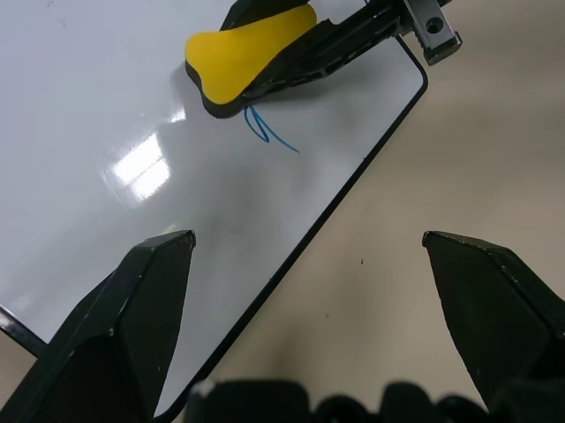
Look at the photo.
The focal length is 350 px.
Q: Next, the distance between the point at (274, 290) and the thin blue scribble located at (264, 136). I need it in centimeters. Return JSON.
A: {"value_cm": 7.8}
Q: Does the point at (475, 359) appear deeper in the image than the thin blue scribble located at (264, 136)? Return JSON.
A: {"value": false}
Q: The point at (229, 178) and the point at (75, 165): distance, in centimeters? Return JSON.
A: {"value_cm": 6.5}
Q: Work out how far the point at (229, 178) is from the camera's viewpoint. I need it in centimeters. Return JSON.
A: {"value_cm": 16.7}
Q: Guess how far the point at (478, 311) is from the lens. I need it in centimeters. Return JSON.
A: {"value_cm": 7.6}
